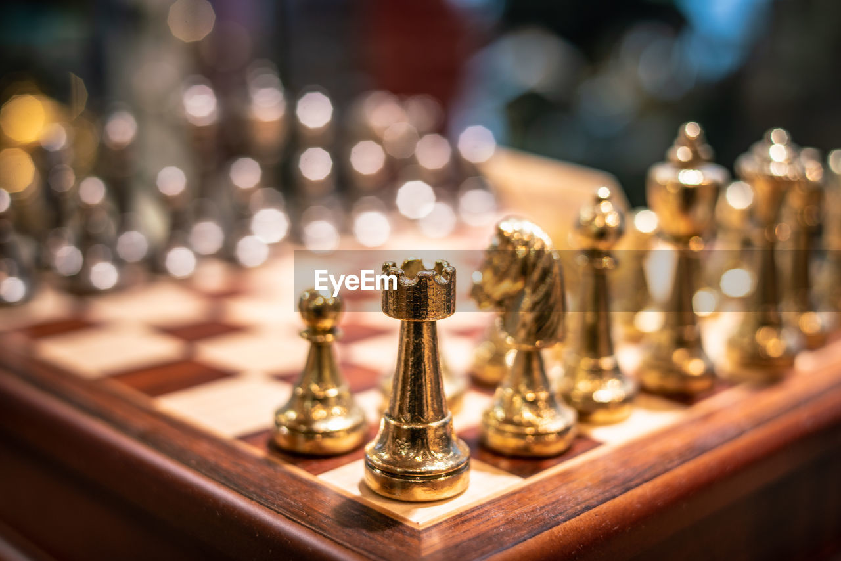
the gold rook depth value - 0.26 m.
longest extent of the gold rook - 0.05 m.
